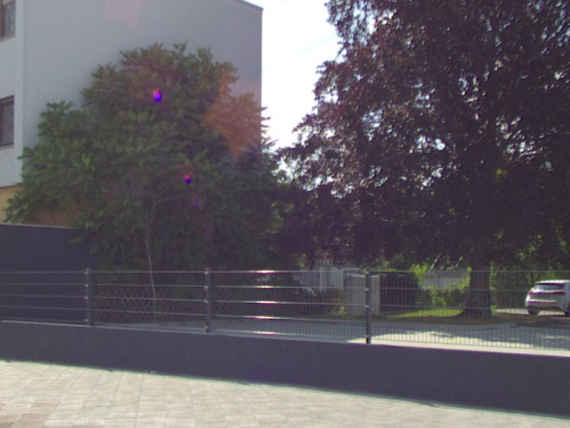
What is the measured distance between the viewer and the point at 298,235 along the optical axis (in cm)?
2467

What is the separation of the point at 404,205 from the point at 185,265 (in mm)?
7177

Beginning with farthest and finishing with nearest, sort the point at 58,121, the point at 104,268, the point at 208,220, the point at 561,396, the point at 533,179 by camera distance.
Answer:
1. the point at 208,220
2. the point at 533,179
3. the point at 58,121
4. the point at 104,268
5. the point at 561,396

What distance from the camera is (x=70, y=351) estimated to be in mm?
11959

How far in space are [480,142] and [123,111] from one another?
1122 cm

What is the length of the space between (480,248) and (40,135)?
601 inches

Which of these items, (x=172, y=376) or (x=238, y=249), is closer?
(x=172, y=376)

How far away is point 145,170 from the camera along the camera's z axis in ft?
70.0

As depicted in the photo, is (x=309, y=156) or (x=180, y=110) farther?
(x=309, y=156)

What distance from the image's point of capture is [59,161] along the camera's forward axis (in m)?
20.8

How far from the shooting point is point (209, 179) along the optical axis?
21.6 metres

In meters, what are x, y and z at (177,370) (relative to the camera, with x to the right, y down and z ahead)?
(-1.53, 2.16, 10.65)

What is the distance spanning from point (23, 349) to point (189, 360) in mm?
3810

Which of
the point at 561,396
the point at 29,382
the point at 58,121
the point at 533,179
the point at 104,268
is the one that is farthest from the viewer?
the point at 533,179

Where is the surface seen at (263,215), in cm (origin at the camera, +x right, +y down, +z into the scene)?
(-75, 5, 2593)

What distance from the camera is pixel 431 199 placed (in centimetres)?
2635

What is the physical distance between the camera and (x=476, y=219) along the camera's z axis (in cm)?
2532

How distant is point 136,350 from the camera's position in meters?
11.2

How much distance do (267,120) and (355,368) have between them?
57.0 feet

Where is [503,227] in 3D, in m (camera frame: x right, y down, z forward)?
(7.03, 0.44, 25.62)

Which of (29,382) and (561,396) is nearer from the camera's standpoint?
(561,396)

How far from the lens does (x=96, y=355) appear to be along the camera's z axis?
1163 centimetres

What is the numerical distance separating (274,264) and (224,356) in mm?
16359
